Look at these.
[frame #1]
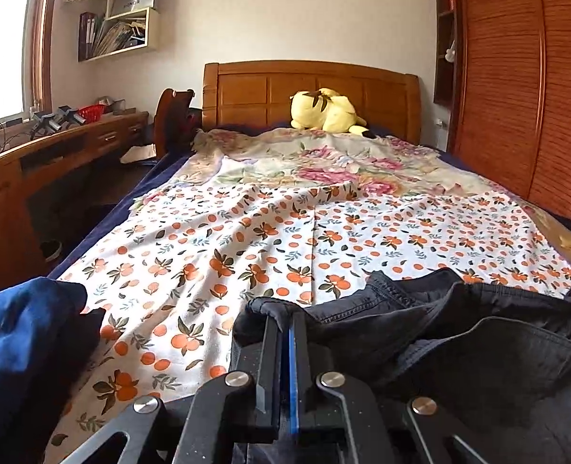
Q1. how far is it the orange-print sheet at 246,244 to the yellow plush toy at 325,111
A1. 4.1 ft

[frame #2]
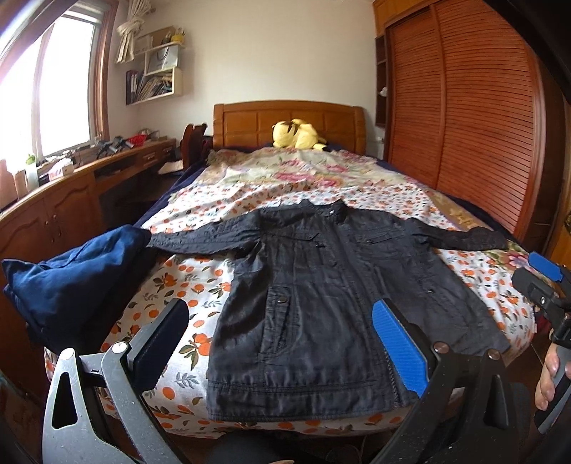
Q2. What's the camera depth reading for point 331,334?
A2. 0.9 ft

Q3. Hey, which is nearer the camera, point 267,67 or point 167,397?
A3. point 167,397

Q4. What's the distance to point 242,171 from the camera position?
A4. 4.2 ft

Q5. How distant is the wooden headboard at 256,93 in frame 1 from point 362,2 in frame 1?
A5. 3.3 ft

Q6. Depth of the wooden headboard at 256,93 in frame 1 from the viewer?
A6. 5.5 ft

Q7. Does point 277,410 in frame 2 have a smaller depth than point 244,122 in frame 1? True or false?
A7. true

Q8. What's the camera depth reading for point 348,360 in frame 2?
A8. 0.8 ft

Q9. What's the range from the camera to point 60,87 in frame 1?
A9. 4.1 ft

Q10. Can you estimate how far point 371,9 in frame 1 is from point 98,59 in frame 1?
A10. 6.3 ft

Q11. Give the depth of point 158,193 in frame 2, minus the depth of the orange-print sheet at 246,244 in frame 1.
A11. 2.3 ft

